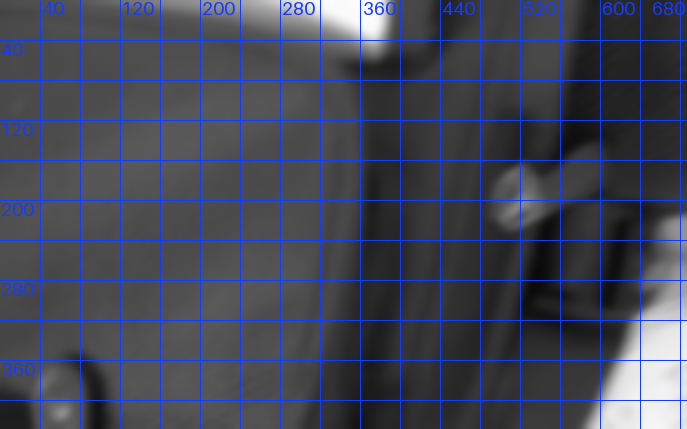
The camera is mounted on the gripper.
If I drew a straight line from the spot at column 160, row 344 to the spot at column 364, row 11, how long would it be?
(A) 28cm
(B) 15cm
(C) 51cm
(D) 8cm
D

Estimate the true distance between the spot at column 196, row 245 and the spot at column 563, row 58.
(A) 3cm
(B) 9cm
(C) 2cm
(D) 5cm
B

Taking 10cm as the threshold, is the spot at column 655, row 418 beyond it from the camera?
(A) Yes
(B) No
A

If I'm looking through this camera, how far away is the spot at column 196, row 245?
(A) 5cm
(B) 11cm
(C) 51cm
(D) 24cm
B

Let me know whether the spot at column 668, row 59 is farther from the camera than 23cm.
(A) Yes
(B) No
B

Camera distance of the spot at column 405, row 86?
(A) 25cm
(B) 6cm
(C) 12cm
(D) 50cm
C

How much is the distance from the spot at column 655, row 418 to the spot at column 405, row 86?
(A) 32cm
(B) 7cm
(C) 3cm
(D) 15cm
D

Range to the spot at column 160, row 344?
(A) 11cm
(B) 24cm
A

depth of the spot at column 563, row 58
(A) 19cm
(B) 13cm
B

